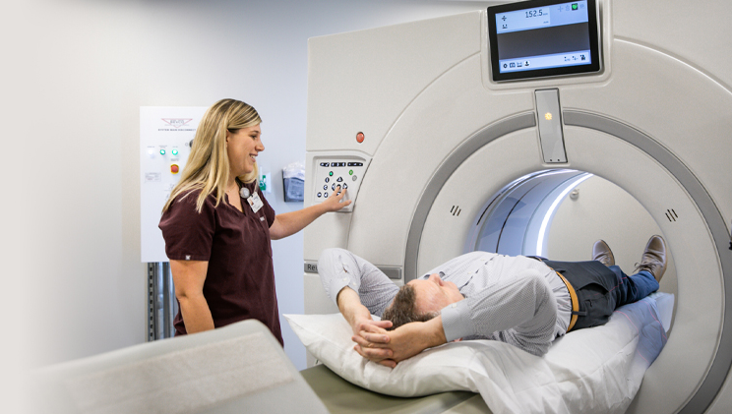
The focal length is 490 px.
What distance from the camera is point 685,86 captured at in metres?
1.27

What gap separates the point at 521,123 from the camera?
147cm

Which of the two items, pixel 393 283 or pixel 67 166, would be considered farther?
pixel 393 283

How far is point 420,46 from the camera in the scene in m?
1.59

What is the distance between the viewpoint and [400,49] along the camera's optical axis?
5.34ft

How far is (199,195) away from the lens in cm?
135

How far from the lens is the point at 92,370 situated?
1.24 ft

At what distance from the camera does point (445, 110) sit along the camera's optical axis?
1.56 m

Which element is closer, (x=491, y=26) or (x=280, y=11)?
(x=491, y=26)

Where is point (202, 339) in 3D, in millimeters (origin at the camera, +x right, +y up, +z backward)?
(-206, -167, -619)

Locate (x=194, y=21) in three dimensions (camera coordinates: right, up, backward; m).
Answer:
(-1.07, 1.16, -3.05)

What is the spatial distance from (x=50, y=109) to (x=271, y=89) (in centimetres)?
303

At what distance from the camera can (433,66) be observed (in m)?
1.58

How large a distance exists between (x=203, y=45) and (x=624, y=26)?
98.1 inches

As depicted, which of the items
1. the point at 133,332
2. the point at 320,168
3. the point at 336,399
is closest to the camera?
the point at 336,399

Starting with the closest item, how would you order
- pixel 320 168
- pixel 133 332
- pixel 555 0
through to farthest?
pixel 555 0
pixel 320 168
pixel 133 332

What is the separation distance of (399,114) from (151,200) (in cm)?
179

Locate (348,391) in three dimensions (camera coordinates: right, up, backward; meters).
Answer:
(-0.04, -0.44, -1.18)

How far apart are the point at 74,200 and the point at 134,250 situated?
3045mm

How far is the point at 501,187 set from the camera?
1.56 meters

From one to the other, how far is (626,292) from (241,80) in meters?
2.44

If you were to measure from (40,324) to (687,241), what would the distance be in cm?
149

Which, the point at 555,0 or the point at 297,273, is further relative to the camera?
the point at 297,273
